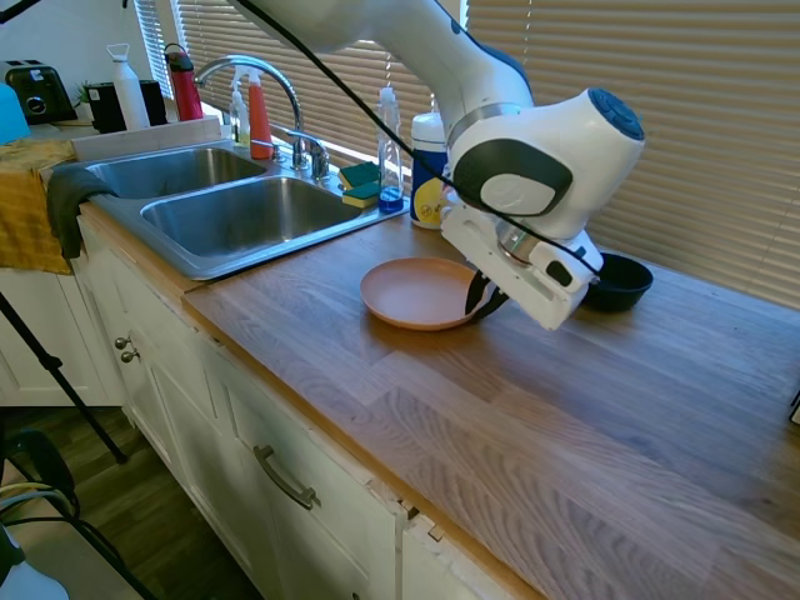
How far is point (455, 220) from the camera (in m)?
0.622
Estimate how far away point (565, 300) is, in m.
0.554
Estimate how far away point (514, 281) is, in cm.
60.2
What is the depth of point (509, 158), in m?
0.428
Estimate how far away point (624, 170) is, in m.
0.458
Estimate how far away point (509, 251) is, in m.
0.570
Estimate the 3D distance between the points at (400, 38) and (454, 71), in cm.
6.8
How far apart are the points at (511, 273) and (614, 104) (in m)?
0.221
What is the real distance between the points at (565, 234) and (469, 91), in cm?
17.4
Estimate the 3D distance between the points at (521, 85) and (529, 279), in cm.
21.5
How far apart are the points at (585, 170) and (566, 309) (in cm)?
16.8
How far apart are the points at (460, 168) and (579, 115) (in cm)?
11.1
